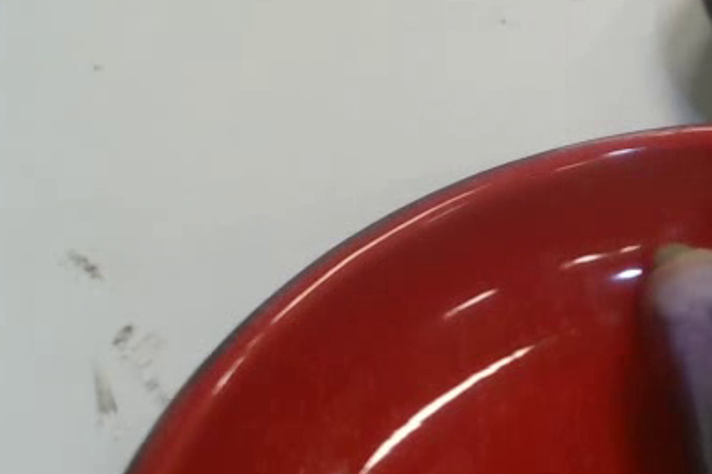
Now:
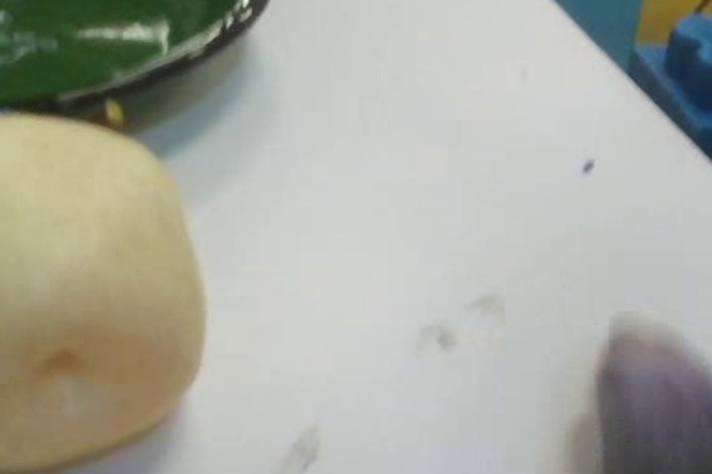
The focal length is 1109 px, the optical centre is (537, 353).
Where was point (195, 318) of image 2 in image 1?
out of view
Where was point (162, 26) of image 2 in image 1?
out of view
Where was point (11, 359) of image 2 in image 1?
out of view
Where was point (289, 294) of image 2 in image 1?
out of view
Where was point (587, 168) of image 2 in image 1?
out of view
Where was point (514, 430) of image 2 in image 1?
out of view
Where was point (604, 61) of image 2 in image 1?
out of view
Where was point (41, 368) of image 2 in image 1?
out of view
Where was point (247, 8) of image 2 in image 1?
out of view
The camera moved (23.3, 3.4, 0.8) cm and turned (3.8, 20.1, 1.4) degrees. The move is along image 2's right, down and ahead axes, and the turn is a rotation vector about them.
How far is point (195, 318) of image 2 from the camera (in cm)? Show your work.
In image 1: out of view, so can't triangulate
Depth by eye ≈ 23.8 cm
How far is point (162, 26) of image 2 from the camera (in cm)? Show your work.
In image 1: out of view, so can't triangulate
Depth by eye ≈ 40.1 cm
